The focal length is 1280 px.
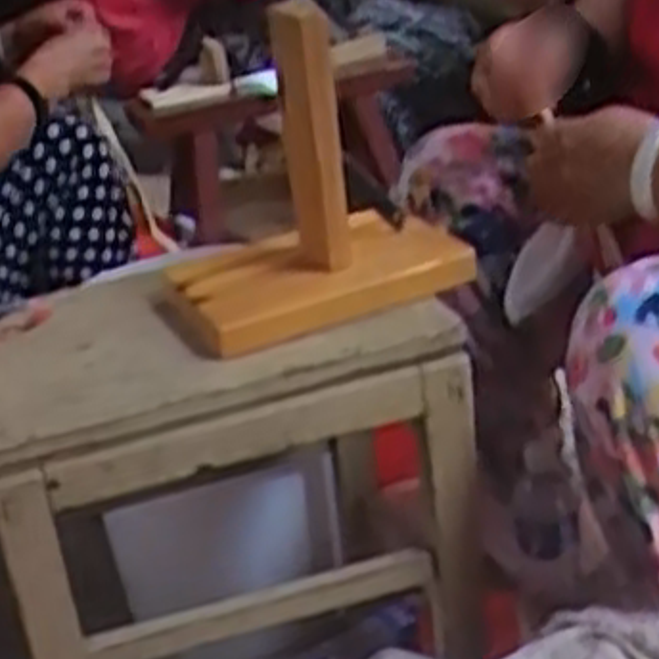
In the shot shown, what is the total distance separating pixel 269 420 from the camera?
3.066 feet

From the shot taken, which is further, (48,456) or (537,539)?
(537,539)

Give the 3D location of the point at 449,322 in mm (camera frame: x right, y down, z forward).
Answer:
(89, -5, 958)

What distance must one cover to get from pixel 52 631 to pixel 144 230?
2.586 feet

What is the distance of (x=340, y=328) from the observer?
96.9 centimetres

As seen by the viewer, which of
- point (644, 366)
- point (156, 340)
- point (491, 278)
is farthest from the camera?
point (491, 278)

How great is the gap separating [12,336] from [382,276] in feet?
0.992

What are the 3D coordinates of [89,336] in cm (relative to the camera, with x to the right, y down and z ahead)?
(-19.1, 0.5, 101.8)

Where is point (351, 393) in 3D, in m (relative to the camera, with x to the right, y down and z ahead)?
(0.016, 0.047, 0.946)

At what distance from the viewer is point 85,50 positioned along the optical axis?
1659 mm

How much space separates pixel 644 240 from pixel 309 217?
257mm

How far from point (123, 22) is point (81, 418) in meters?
1.856

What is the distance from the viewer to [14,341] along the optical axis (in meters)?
1.014

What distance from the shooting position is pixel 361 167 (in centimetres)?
207.9

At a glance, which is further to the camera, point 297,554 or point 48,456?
point 297,554

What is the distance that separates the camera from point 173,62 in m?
2.714

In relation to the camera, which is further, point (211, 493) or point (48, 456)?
point (211, 493)

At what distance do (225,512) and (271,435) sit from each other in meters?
0.380

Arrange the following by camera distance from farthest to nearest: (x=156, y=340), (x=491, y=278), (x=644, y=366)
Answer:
1. (x=491, y=278)
2. (x=156, y=340)
3. (x=644, y=366)

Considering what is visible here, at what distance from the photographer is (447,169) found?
1.293 m

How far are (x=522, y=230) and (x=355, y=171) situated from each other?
0.823 m

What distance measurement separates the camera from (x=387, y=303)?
98.7 cm

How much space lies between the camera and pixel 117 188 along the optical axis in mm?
1633
